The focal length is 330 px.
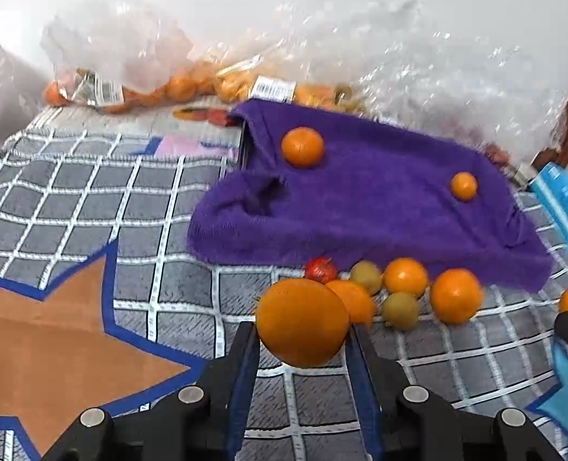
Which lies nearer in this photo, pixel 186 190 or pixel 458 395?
pixel 458 395

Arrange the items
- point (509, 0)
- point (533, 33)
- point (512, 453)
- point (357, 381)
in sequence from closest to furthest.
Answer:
point (512, 453) → point (357, 381) → point (509, 0) → point (533, 33)

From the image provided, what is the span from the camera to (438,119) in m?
0.405

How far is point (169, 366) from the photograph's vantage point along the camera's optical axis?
16.8 centimetres

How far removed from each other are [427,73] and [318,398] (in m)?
0.404

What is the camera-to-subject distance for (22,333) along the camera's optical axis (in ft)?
0.503

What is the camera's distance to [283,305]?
0.344ft

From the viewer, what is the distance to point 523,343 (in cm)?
22.7

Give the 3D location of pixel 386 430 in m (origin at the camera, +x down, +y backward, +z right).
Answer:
(0.046, -0.063, 0.023)

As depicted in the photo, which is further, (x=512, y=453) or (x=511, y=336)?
(x=511, y=336)

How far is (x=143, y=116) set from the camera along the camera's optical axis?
1.153ft

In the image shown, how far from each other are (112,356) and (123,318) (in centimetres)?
2.5

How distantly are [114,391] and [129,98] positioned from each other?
1.028 ft

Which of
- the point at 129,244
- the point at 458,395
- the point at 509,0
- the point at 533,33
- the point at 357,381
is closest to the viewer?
the point at 357,381

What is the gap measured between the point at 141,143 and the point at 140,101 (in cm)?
9.1

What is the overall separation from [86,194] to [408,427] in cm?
28.7

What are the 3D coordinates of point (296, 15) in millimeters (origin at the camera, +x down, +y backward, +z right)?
(-274, -359, 12)

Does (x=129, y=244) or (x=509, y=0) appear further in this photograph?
(x=509, y=0)

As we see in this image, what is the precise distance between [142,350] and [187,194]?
13.9cm

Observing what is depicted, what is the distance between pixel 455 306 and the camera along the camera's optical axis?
0.215 metres

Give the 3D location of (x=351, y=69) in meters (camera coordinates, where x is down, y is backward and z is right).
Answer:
(-0.222, -0.413, 0.090)

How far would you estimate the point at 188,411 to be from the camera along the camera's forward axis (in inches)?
2.62

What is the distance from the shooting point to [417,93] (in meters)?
0.385
